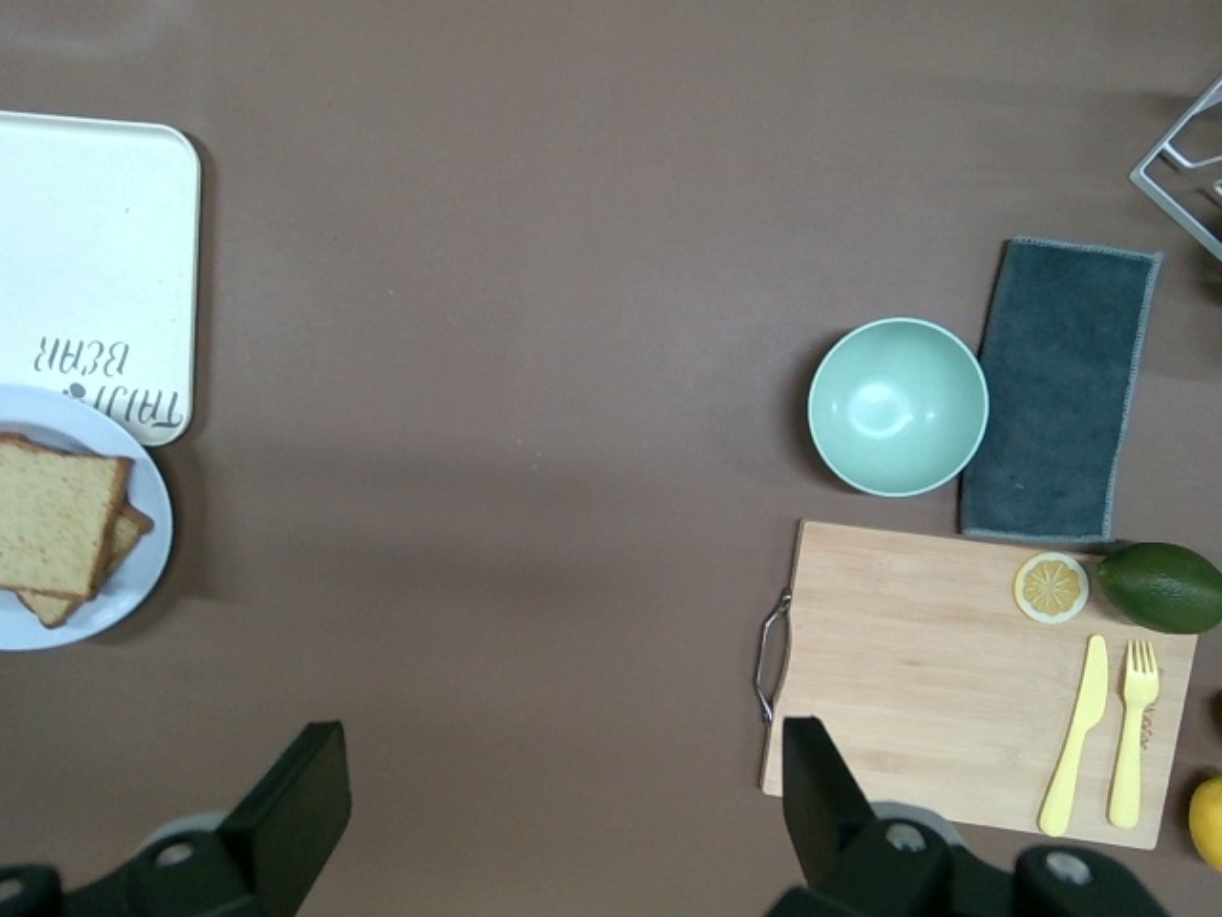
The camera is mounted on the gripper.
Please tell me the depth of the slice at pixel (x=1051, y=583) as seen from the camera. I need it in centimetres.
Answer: 59.3 cm
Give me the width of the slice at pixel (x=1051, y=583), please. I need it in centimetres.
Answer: 5.9 cm
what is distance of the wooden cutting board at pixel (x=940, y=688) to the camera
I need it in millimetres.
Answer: 606 mm
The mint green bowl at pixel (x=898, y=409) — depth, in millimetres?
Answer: 591 mm
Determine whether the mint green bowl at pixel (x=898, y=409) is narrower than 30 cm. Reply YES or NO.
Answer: YES
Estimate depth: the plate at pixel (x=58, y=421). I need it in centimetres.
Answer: 63.4 cm
